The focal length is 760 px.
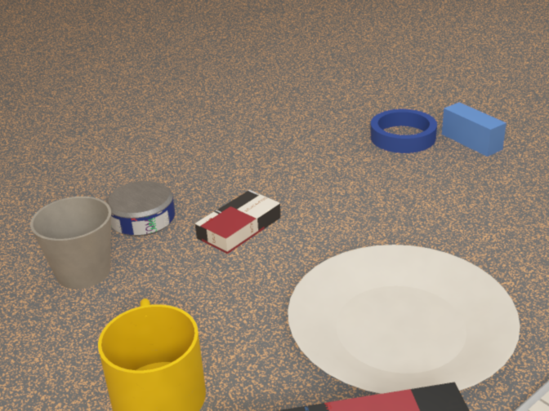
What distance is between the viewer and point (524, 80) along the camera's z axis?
1287 millimetres

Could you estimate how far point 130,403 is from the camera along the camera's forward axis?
66.3cm

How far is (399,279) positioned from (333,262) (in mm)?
75

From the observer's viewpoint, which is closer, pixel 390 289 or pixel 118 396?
pixel 118 396

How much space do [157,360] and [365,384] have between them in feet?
0.682

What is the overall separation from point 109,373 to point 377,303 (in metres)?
0.299

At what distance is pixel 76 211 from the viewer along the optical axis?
88.6 centimetres

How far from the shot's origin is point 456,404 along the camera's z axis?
1.985 ft

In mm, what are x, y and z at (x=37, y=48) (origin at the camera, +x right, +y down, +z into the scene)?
(-478, -317, 1523)

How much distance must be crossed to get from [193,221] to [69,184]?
21.2 cm

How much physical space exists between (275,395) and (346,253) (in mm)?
206

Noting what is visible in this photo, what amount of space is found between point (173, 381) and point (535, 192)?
57.1cm

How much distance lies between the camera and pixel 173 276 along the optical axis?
0.874 metres

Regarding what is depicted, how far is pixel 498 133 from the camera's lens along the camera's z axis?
1.065 m

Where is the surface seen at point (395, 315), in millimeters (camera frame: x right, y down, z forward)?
(127, 115, 794)

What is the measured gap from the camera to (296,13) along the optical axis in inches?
64.27

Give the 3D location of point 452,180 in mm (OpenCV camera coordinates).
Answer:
(241, -34, 1024)

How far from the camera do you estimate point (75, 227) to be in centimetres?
89.3

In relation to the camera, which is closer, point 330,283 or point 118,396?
point 118,396

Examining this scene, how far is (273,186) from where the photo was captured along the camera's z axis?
103.2cm
